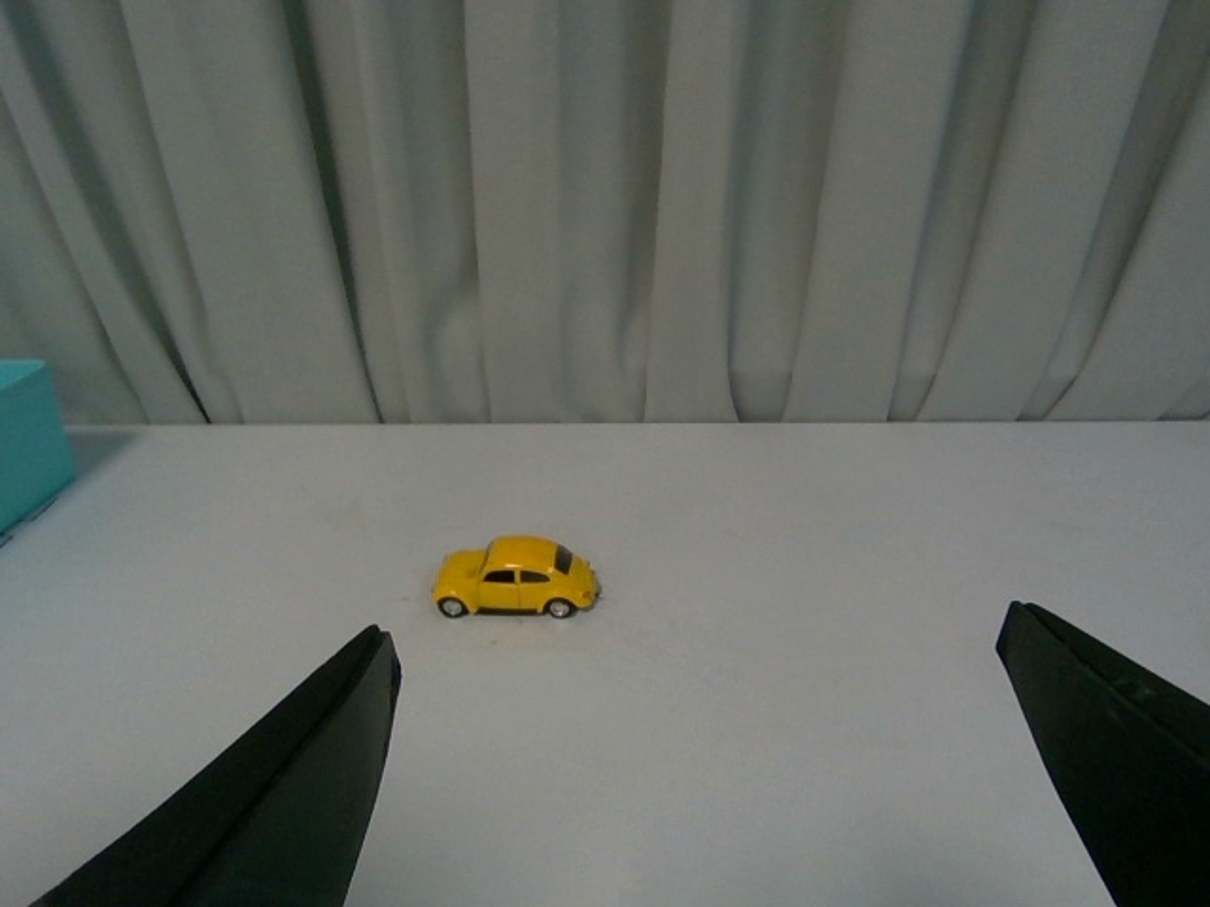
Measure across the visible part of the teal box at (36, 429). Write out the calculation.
True size: about 12.0 cm
Opposite edges: (36, 361), (36, 511)
Size in the image = 511 - 361 = 150 px
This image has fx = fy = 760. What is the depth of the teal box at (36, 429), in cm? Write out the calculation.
Depth = focal length * true size / size in the image = 760 * 12.0 / 150 = 60.8 cm
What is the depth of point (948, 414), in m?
0.65
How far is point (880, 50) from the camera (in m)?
0.49
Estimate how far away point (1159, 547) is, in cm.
54.7
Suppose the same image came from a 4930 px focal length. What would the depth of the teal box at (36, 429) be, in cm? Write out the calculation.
Depth = focal length * true size / size in the image = 4930 * 12.0 / 150 = 394.4 cm
